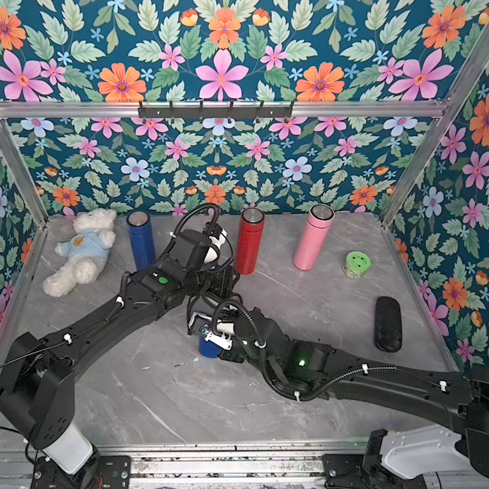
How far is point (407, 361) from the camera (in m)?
0.918
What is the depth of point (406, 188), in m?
1.145
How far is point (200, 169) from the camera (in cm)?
112.9
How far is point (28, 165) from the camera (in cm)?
110.9
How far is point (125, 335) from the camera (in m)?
0.543
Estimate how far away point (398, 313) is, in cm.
96.1
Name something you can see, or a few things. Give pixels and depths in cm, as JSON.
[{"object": "black hook rail", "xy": [170, 112], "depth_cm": 93.6}, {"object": "green round lid container", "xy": [357, 263], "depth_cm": 104.5}, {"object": "pink thermos", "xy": [320, 216], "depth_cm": 93.3}]
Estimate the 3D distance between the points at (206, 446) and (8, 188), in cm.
89.8
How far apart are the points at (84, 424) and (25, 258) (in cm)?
59.3
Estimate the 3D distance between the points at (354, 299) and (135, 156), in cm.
76.2
